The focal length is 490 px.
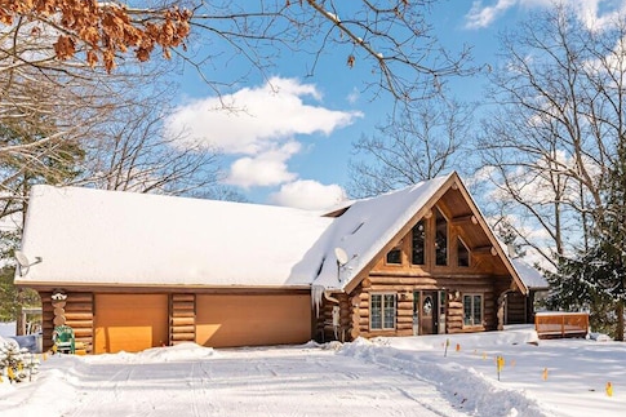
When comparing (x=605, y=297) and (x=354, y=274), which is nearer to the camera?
(x=354, y=274)

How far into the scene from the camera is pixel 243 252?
17.3 m

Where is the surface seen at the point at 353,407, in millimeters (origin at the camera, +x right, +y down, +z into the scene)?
(663, 3253, 7942)

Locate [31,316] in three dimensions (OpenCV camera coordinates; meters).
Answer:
(-16.55, 6.43, 30.28)

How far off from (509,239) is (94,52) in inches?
1178

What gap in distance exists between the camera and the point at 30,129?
12.6 m

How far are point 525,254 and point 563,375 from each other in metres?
21.7

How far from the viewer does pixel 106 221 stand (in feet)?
55.9

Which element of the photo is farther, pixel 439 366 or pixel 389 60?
pixel 439 366

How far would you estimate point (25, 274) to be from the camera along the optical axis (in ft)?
44.8

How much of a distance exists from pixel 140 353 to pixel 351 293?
665 centimetres

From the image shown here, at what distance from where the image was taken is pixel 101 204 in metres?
17.8

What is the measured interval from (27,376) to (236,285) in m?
6.58

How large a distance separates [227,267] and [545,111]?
1970cm

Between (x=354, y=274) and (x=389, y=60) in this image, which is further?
(x=354, y=274)

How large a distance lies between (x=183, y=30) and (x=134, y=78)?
574 centimetres

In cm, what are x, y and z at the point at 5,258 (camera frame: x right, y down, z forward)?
(-1543, 255, 2597)

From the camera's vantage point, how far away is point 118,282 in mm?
14548

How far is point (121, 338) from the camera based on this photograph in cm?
1526

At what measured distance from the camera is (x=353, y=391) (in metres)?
9.09

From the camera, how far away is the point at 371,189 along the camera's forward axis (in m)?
33.4

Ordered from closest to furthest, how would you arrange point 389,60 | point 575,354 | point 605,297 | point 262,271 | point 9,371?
point 389,60 < point 9,371 < point 575,354 < point 262,271 < point 605,297

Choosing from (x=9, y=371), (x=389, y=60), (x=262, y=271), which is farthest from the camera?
(x=262, y=271)
